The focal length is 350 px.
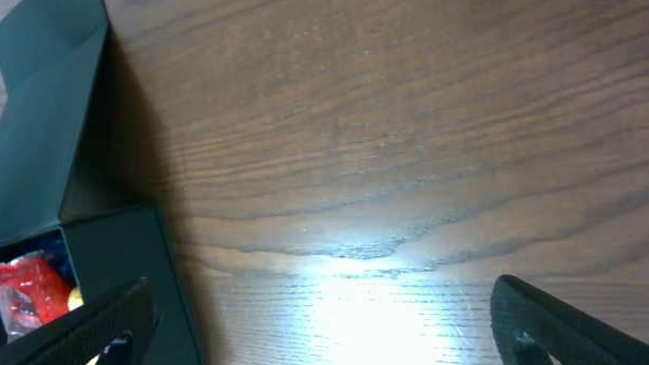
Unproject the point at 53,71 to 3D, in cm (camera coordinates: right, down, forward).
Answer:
(-26.9, -11.1, 33.5)

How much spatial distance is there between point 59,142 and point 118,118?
0.055m

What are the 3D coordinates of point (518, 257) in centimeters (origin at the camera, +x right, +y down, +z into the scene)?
(10.5, 4.1, 19.0)

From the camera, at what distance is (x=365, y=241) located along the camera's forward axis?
0.228 meters

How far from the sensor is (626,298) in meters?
0.173

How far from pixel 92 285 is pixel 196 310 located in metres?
0.091

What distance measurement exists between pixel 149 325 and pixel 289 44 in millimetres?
189

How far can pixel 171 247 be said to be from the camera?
1.011 feet

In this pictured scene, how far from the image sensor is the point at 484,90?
184 mm

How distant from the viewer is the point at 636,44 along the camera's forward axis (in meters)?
0.156

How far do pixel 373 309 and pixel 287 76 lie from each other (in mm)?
167

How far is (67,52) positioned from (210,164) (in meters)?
0.204

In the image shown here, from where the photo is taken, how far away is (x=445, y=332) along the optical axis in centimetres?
21.4

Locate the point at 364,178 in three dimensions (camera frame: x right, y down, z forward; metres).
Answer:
(0.025, -0.003, 0.221)

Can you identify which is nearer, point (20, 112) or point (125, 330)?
point (125, 330)

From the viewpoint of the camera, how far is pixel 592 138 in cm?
16.8

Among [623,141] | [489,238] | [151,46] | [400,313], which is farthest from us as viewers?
[151,46]

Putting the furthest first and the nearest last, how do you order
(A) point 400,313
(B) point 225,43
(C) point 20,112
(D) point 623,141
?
(C) point 20,112 → (B) point 225,43 → (A) point 400,313 → (D) point 623,141

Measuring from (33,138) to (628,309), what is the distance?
1.467 feet

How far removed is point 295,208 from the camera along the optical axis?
0.810 feet

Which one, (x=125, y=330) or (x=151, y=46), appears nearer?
(x=125, y=330)

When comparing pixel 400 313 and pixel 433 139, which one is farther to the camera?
pixel 400 313

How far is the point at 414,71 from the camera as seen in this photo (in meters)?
0.198
